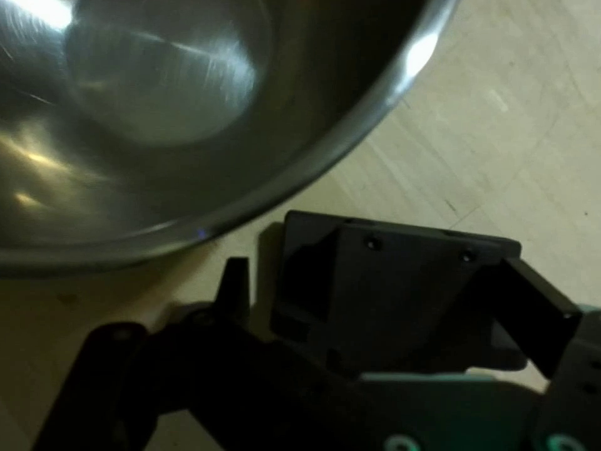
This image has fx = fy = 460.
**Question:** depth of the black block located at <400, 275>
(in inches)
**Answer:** I'd estimate 6.5 in.

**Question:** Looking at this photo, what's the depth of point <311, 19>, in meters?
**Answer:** Estimated at 0.205 m.

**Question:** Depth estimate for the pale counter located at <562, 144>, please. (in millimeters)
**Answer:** 225 mm or so.

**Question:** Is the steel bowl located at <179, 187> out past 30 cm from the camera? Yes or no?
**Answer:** No

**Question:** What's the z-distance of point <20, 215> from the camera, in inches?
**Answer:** About 6.3 in from the camera.

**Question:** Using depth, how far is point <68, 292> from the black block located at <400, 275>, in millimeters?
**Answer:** Approximately 152 mm.

